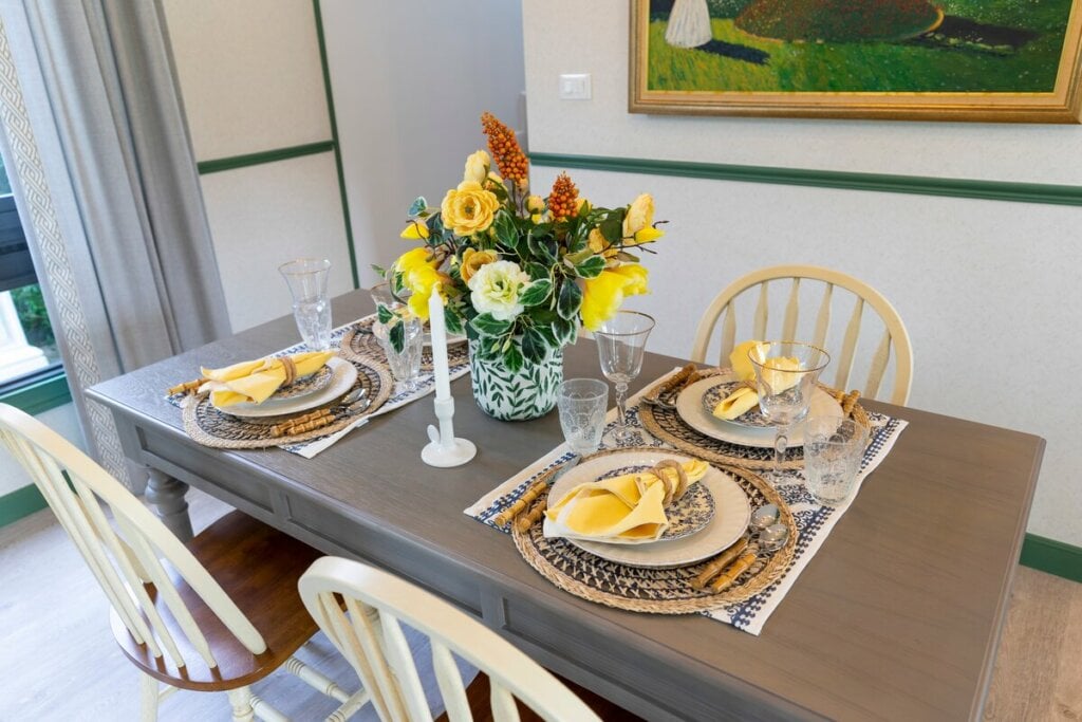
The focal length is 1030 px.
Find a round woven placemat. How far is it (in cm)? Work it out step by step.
Location: (651, 581)
Edge pixels: (535, 569), (795, 551)
Span in the image = √((795 - 535)² + (569 - 551)²) = 261 px
Real span ≈ 33.4 cm
Depth = focal length · real span / span in the image = 1030 · 33.4 / 261 = 131.8 cm
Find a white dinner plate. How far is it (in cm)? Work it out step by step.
Location: (667, 549)
Edge pixels: (549, 491), (747, 528)
Span in the image = √((747 - 549)² + (528 - 491)²) = 201 px
Real span ≈ 27.1 cm
Depth = focal length · real span / span in the image = 1030 · 27.1 / 201 = 138.9 cm
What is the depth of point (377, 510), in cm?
148.7
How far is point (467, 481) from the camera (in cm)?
154.9
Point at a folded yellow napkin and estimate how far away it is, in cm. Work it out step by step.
Location: (619, 506)
Edge pixels: (545, 531), (706, 471)
Span in the image = √((706 - 545)² + (531 - 471)²) = 172 px
Real span ≈ 23.0 cm
Depth = focal length · real span / span in the image = 1030 · 23.0 / 172 = 137.7 cm
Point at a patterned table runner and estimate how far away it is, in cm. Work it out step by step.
Location: (786, 491)
Edge pixels: (465, 510), (842, 513)
Span in the image = √((842 - 465)² + (513 - 510)²) = 377 px
Real span ≈ 53.4 cm
Depth = focal length · real span / span in the image = 1030 · 53.4 / 377 = 145.9 cm
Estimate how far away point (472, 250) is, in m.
1.566
